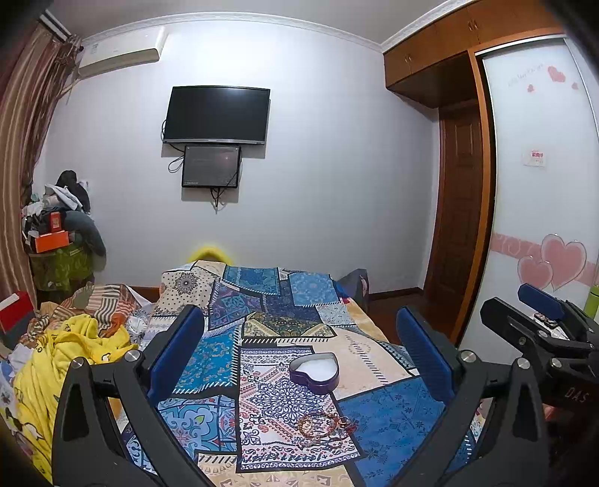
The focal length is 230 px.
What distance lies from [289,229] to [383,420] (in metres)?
1.514

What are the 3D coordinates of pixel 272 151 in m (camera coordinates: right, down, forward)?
(-0.199, -0.645, 1.559)

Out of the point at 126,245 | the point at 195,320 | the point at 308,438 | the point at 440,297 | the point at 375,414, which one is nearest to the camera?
the point at 195,320

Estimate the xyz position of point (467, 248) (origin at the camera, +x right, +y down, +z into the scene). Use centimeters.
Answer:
(147.3, 6.4, 163.6)

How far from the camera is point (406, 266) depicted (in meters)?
2.158

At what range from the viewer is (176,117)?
1241 millimetres

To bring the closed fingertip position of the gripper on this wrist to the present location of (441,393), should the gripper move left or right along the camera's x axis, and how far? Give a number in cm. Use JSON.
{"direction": "right", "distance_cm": 5.3}

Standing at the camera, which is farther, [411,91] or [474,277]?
[411,91]

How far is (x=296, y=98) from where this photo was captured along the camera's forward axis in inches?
59.75

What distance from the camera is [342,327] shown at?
0.772m

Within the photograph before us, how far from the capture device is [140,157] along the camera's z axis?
4.207 feet

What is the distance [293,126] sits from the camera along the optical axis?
156.2 centimetres

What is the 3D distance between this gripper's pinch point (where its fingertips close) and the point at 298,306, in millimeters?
789

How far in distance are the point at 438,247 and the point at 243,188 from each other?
1882 millimetres

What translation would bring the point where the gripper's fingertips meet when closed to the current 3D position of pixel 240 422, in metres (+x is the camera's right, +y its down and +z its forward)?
(-0.089, 0.232, 0.125)

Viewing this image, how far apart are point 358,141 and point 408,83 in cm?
75.8

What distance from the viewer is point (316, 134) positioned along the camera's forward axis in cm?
162.2

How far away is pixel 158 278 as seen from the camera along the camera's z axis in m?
1.494

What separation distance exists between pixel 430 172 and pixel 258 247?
6.035ft

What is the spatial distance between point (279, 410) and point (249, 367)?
0.438ft

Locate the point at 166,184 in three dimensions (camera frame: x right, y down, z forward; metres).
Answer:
(-0.935, -0.398, 1.389)

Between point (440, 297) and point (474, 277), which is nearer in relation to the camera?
point (474, 277)

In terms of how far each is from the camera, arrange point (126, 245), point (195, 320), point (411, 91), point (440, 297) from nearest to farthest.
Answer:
point (195, 320)
point (126, 245)
point (411, 91)
point (440, 297)

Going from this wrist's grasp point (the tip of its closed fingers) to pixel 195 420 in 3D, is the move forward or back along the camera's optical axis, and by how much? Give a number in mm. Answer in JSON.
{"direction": "forward", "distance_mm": 112}

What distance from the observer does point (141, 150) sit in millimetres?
1271

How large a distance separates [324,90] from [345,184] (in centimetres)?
81.3
